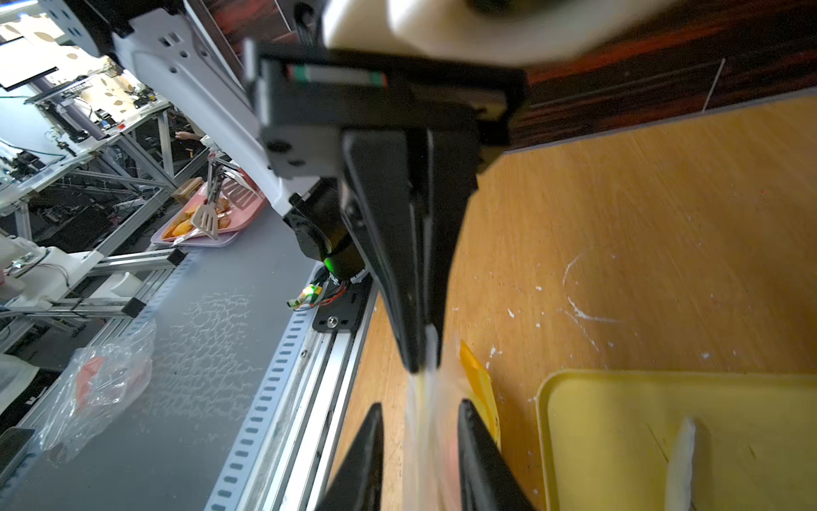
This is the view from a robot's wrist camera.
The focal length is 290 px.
- Euclidean distance to the yellow tray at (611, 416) from fingertips: 23.5 centimetres
